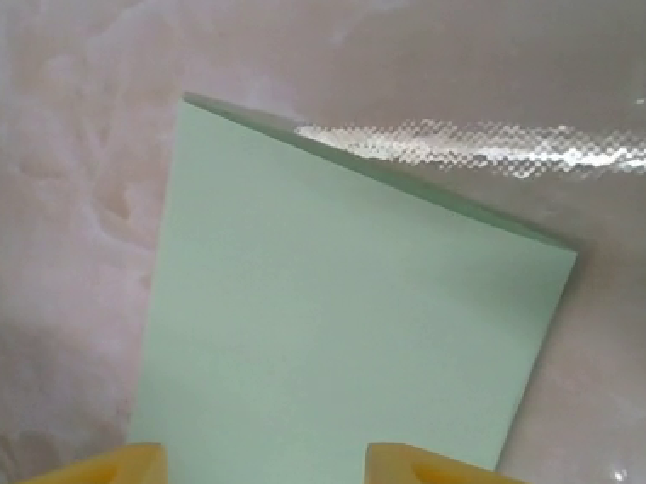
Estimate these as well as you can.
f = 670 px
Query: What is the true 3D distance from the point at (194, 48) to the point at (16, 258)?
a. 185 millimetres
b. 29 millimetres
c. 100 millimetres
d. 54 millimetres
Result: c.
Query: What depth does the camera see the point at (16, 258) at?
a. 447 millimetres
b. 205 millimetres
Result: b.
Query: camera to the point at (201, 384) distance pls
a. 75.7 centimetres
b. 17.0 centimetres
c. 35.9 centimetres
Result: b.
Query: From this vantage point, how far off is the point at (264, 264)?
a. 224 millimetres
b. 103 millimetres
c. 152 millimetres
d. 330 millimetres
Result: c.
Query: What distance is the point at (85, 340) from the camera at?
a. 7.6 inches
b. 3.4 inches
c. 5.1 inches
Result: a.
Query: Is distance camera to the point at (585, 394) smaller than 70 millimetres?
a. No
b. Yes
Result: a.
